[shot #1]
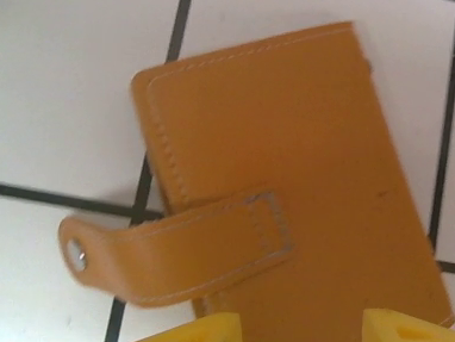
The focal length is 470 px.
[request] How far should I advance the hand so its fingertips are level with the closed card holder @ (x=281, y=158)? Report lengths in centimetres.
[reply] Along where the gripper points, the separation between its tips and the closed card holder @ (x=281, y=158) is 6 centimeters.
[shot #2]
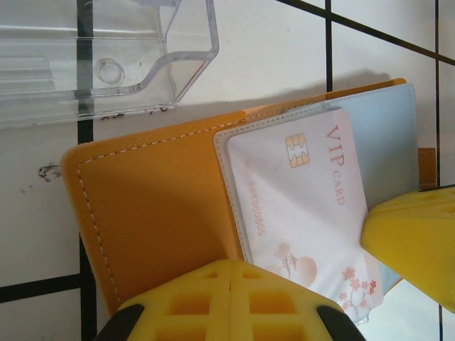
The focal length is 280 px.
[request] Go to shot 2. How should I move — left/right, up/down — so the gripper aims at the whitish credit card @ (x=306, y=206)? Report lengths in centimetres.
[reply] In the wrist camera view, aligning the jaws with the whitish credit card @ (x=306, y=206) takes a move of 3 centimeters to the right and 2 centimeters up.
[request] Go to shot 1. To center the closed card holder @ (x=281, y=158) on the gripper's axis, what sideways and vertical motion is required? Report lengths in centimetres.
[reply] The end effector points straight at the closed card holder @ (x=281, y=158) after shifting 1 centimeter to the left and 1 centimeter up.
